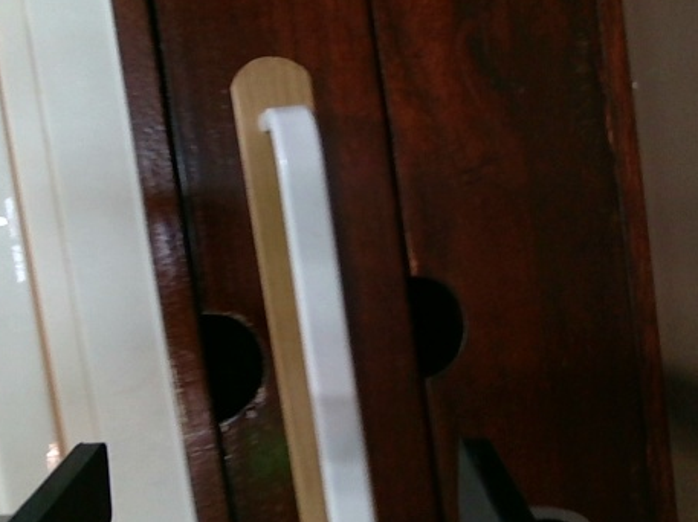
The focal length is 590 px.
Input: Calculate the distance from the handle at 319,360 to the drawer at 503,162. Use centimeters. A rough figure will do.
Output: About 11 cm apart.
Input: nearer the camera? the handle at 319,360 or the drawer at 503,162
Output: Closer: the handle
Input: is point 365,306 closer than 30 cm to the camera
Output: yes
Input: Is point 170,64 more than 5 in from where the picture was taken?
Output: yes
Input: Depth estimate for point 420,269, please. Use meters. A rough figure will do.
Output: It's about 0.23 m away.
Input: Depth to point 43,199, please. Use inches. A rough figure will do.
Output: 8 in.
